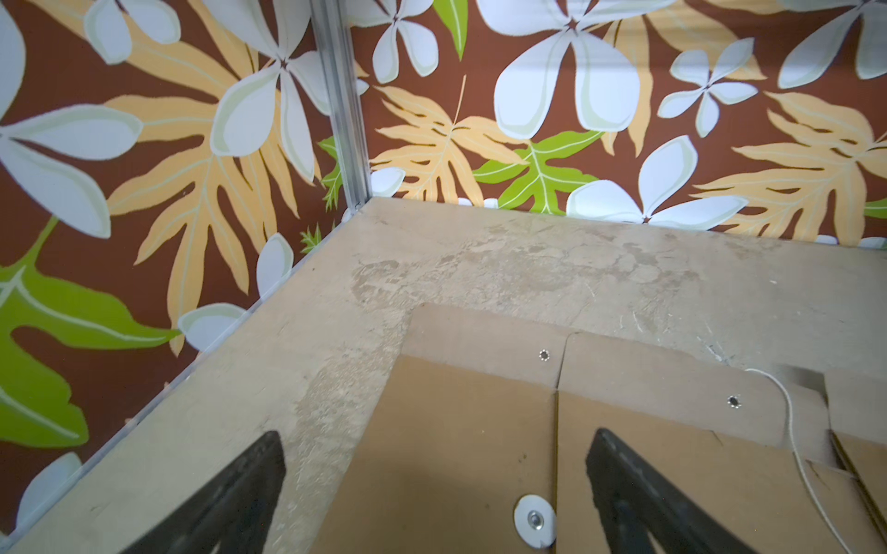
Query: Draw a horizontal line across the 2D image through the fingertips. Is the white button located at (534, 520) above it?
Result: No.
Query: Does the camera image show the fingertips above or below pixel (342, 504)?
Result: Above.
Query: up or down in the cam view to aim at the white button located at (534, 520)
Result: Down.
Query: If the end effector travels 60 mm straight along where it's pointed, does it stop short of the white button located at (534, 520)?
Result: No.
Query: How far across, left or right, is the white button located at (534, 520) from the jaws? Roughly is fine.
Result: Right: 52 mm.
